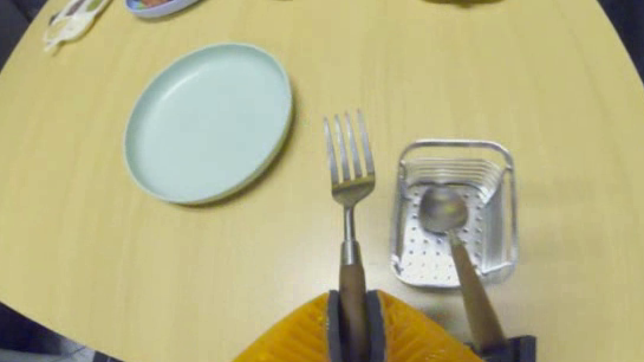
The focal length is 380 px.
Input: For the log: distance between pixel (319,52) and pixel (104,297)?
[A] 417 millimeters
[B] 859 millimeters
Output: A
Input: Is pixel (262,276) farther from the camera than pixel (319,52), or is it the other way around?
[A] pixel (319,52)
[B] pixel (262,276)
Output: A
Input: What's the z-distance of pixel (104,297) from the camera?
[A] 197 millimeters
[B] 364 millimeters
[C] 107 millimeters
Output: B
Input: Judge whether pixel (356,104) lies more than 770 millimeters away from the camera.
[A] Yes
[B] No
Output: B
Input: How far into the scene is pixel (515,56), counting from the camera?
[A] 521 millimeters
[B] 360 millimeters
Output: B
